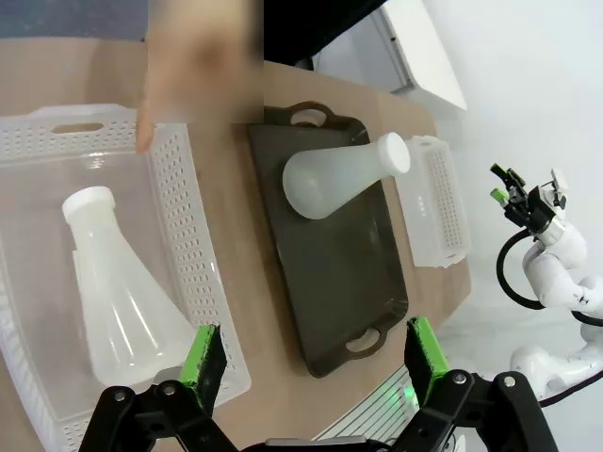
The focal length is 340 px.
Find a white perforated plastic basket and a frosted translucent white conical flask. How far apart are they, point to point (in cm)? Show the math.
White perforated plastic basket: at (47, 164), depth ~ 26.9 cm
Frosted translucent white conical flask: at (321, 178), depth ~ 42.9 cm
Difference in the image plane ~ 27.7 cm
Depth difference = 42.9 - 26.9 = 16.0 cm
Distance = sqrt(difference in the image plane**2 + depth difference**2) = sqrt(27.7**2 + 16.0**2) = 32.0 cm
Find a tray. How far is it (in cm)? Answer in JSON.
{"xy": [340, 261], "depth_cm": 54.7}
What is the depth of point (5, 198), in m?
0.234
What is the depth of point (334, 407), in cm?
47.9
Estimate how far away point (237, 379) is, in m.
0.319
